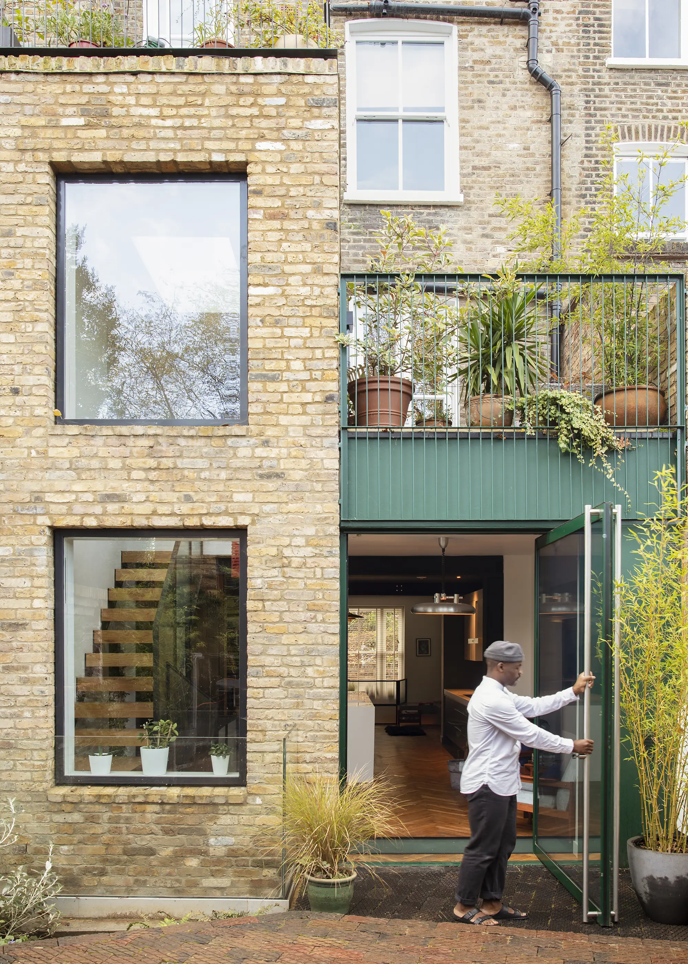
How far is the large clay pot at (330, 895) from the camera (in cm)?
491.8
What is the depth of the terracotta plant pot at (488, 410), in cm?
632.4
